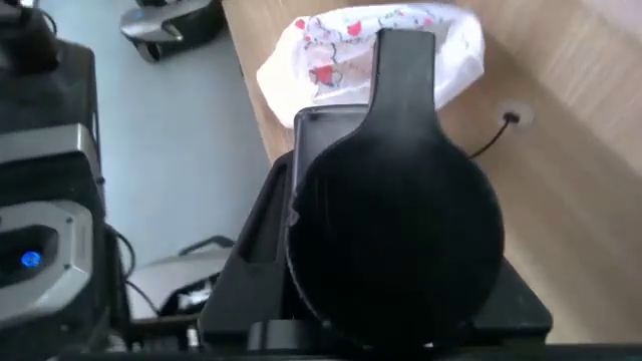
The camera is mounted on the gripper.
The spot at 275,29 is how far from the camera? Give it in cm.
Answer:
71.7 cm.
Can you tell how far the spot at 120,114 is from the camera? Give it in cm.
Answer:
161.2 cm.
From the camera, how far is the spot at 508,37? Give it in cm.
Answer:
59.4 cm.
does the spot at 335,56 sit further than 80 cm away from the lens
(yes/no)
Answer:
No.
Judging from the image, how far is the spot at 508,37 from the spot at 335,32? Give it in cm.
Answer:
31.4 cm.
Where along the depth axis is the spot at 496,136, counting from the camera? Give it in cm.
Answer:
50.3 cm.
